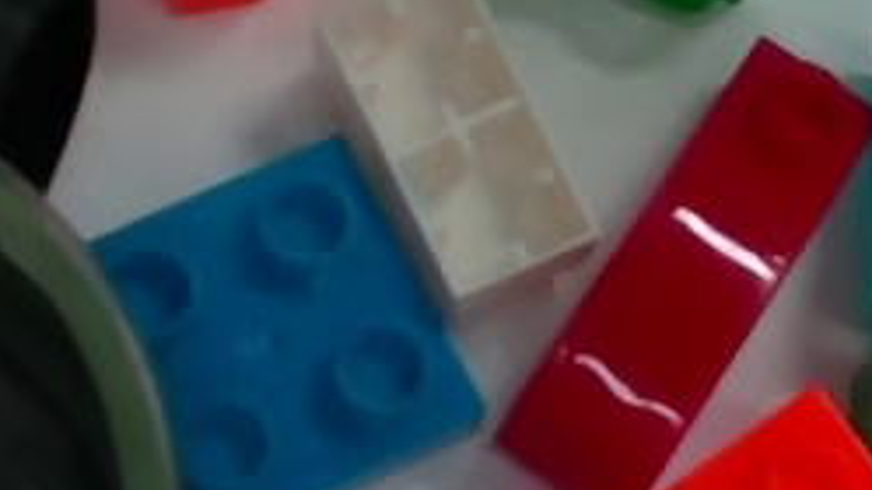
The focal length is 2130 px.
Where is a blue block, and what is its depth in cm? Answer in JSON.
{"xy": [271, 292], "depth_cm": 19.7}
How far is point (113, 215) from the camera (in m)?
0.208
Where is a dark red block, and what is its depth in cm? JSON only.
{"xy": [716, 239], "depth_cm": 20.7}
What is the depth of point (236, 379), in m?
0.194
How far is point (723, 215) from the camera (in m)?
0.208
